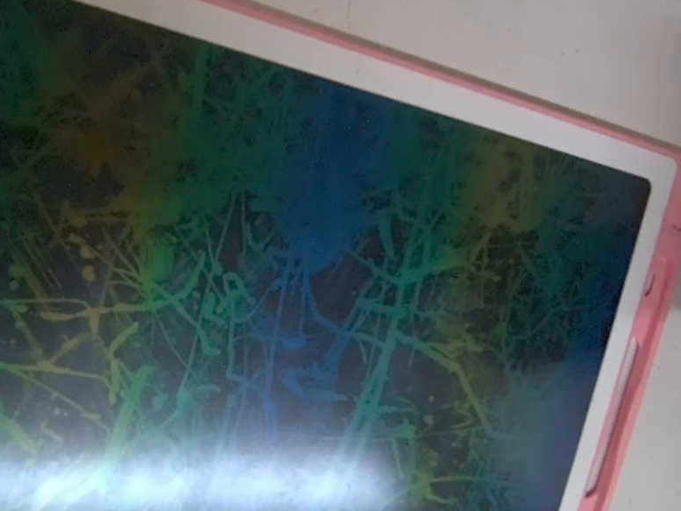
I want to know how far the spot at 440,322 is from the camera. approx. 20.8 cm
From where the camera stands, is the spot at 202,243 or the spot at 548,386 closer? the spot at 202,243
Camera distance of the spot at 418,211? approx. 19.8 cm
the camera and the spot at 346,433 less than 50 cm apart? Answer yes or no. yes
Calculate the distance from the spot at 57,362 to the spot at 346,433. approx. 9.6 cm
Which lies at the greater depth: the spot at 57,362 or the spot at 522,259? the spot at 522,259
